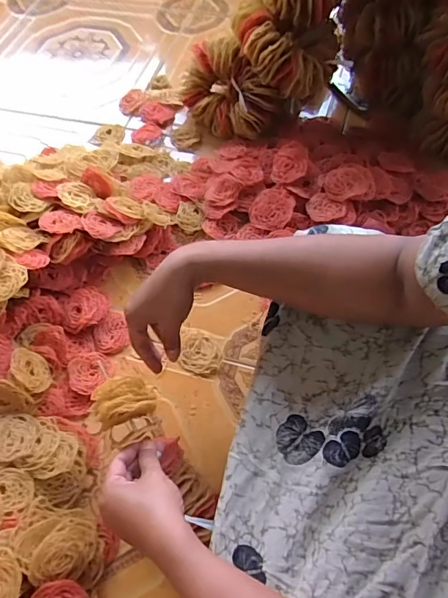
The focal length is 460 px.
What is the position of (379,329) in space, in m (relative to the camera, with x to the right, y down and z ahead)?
(0.160, 0.031, 0.474)

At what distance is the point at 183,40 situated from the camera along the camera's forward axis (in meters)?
1.002

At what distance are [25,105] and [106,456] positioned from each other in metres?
0.736

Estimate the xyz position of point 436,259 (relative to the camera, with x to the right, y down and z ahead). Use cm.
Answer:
(17.1, -3.2, 37.1)

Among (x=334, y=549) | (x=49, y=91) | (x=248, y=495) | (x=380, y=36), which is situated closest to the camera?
(x=334, y=549)

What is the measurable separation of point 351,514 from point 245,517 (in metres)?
0.096

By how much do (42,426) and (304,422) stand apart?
0.331 m

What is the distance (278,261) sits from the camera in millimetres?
457

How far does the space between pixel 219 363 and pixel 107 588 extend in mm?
289

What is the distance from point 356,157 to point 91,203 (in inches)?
16.99

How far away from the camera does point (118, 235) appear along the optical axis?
0.685 m

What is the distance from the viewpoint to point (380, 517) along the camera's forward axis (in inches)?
15.94

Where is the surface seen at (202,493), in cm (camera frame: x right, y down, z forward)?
(-2.4, 21.3, 50.5)

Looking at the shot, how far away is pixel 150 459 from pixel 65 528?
144 mm

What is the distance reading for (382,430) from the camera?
0.448 metres

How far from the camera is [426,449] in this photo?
42.9cm

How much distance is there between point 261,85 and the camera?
754 mm

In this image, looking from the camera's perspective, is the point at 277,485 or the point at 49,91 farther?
the point at 49,91

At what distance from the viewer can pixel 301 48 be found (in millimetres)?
745

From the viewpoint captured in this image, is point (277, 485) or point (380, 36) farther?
point (380, 36)

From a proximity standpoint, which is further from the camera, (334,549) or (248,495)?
(248,495)

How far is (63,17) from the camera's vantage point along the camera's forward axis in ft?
3.595

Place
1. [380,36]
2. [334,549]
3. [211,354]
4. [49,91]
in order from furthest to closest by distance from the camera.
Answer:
[49,91], [380,36], [211,354], [334,549]
